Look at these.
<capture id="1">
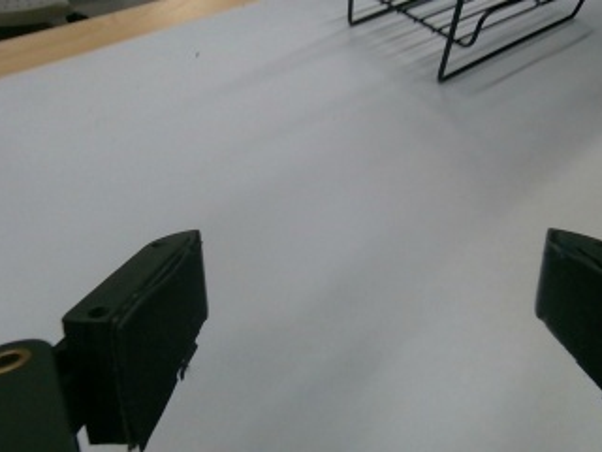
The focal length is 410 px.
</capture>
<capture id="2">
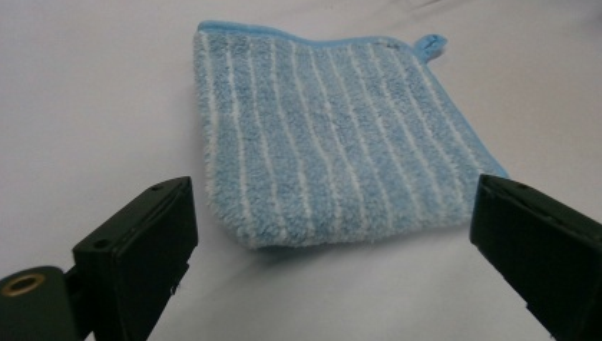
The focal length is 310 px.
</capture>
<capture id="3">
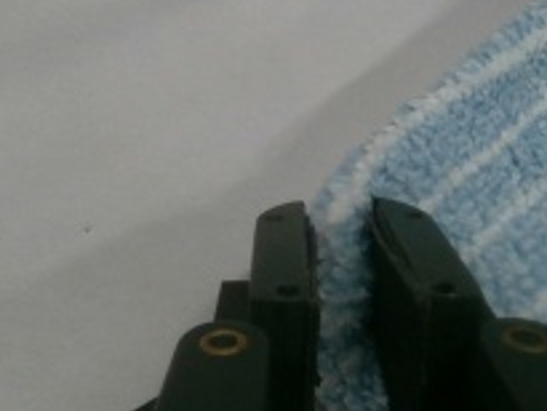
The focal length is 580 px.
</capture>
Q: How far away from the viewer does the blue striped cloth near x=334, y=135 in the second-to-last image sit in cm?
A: 17 centimeters.
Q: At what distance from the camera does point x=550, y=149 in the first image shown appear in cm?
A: 25 centimeters.
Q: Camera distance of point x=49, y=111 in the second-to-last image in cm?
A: 18 centimeters.
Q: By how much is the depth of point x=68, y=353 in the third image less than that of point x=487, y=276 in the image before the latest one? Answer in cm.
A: 5 centimeters.
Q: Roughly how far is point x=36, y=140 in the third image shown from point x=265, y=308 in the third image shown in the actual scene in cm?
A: 7 centimeters.
